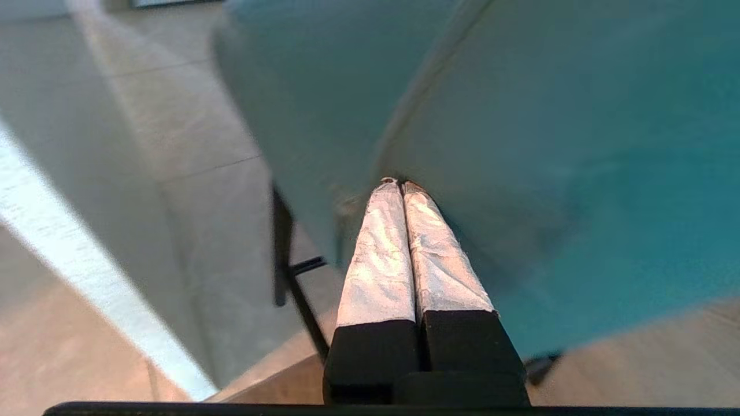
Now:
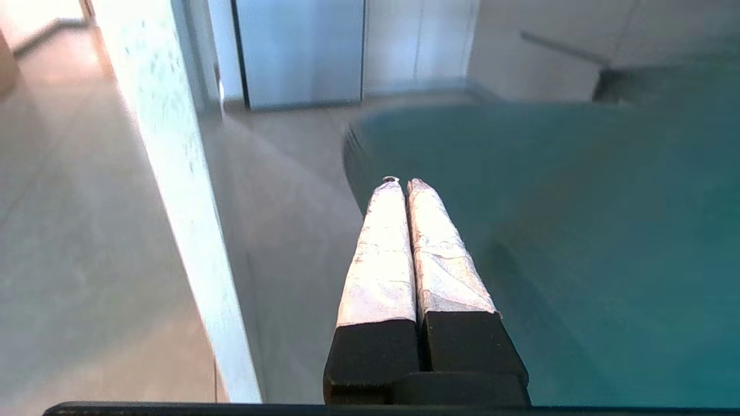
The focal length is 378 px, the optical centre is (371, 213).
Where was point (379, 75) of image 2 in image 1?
out of view
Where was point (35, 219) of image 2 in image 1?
out of view
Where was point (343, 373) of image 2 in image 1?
on the gripper
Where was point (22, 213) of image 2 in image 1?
out of view
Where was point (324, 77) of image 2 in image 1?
out of view
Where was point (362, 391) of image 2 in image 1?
on the gripper
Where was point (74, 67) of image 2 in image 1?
out of view
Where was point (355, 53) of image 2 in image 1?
out of view
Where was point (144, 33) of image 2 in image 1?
out of view
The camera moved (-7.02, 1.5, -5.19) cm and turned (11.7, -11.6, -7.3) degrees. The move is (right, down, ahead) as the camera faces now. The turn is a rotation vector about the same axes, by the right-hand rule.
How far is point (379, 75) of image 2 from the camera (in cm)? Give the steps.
In image 1: out of view, so can't triangulate
Depth by eye ~ 225.1 cm
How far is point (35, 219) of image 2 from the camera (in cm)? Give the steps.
In image 1: out of view, so can't triangulate
Depth by eye ~ 121.1 cm
